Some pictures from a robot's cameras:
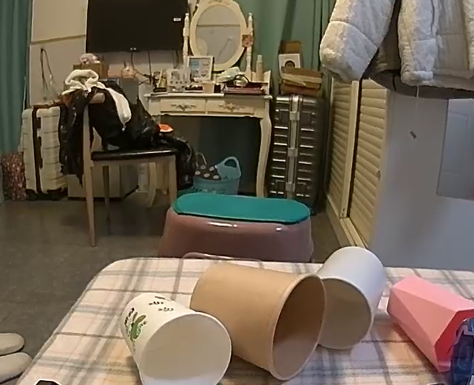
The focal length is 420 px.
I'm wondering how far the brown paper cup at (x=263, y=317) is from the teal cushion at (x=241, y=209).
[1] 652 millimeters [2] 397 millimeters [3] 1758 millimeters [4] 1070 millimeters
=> 1
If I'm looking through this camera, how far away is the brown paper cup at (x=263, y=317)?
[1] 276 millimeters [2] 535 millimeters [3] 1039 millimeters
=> 1
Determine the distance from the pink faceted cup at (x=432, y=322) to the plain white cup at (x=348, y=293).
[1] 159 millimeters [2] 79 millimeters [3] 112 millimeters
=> 2
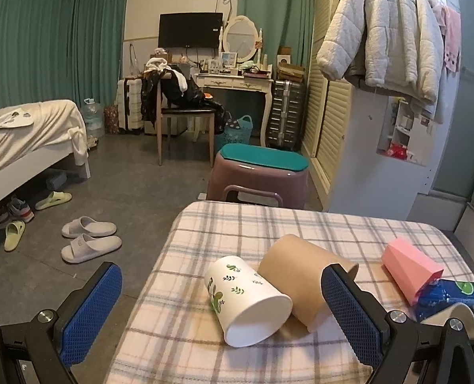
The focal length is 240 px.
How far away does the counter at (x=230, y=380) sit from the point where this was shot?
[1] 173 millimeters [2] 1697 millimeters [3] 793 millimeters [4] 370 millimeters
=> 1
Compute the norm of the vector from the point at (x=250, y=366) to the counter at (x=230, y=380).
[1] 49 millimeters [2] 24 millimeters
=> 2
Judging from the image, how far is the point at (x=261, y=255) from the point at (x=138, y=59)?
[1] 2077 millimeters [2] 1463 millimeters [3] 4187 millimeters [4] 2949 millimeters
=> 4
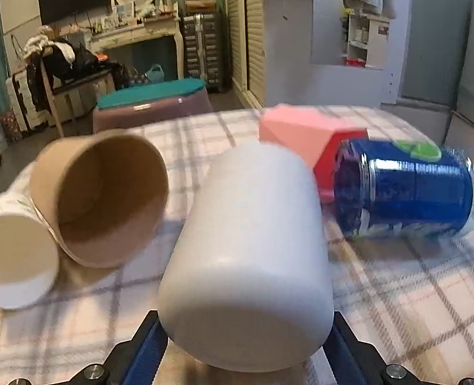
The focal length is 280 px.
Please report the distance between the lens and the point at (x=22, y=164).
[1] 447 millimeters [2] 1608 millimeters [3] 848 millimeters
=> 2
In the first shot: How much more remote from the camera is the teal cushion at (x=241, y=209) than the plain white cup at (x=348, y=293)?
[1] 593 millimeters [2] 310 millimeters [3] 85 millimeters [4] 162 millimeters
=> 1
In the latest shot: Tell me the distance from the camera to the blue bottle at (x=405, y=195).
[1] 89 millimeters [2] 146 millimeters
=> 2
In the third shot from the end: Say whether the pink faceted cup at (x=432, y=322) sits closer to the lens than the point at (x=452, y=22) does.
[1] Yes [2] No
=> 1
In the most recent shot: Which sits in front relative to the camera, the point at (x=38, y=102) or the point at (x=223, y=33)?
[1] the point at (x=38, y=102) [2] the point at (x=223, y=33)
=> 1
